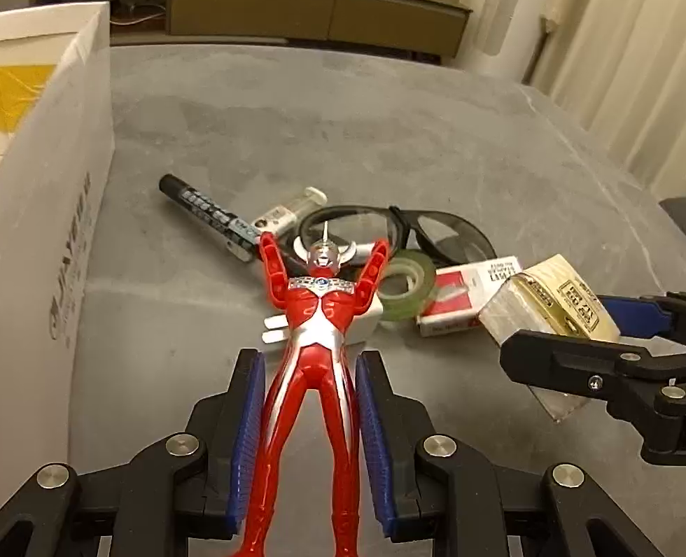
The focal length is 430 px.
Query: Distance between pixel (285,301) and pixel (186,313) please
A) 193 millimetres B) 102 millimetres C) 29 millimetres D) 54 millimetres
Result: B
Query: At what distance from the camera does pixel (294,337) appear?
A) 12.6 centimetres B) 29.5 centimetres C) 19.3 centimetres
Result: A
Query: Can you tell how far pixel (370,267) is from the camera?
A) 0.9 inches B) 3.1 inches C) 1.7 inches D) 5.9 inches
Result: D
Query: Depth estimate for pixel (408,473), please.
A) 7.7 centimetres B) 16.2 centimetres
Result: A
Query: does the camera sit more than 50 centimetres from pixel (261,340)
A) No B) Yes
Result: A
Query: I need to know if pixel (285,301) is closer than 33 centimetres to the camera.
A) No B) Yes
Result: B
